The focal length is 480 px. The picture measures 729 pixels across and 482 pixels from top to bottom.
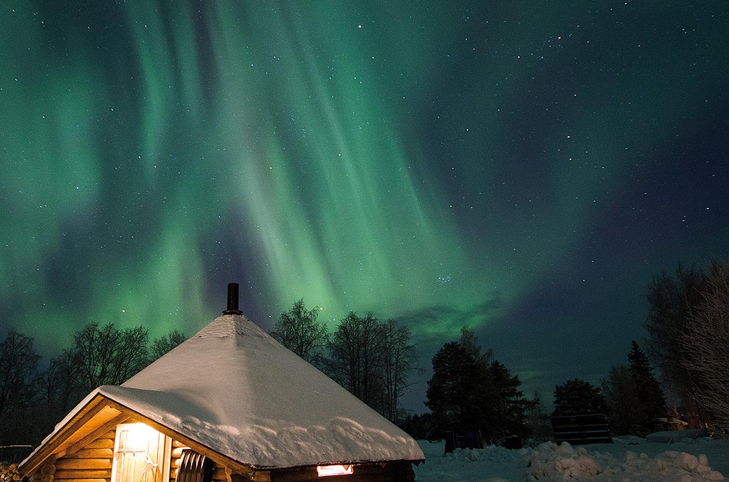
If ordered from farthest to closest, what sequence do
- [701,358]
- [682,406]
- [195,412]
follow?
[682,406], [195,412], [701,358]

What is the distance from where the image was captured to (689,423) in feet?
125

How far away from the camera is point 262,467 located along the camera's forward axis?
31.8 ft

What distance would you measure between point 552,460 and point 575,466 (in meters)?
0.93

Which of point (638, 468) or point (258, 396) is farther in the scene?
point (638, 468)

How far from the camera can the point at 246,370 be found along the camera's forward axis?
43.2 ft

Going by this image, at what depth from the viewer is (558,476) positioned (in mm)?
15875

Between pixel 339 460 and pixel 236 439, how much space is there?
256 centimetres

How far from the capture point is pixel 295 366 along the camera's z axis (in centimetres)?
1526

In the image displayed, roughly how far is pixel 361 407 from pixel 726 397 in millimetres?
8974

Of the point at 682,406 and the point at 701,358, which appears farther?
the point at 682,406

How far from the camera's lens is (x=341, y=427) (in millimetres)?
12685

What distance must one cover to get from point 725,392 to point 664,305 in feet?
89.7

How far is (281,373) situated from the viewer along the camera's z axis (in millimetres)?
14150

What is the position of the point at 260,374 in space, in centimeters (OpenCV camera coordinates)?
(-304, 385, 1335)

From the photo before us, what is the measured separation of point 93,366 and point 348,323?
21.9 meters

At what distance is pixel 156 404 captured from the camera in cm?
1035

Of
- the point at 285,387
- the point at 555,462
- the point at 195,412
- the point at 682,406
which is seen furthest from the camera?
the point at 682,406

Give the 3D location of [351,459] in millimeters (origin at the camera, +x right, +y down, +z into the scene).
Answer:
(-427, 5264, 11586)

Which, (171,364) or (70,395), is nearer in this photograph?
(171,364)

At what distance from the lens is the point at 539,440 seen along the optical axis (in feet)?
121

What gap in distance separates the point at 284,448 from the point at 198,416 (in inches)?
81.9

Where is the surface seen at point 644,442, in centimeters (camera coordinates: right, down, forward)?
(1416, 1064, 2769)
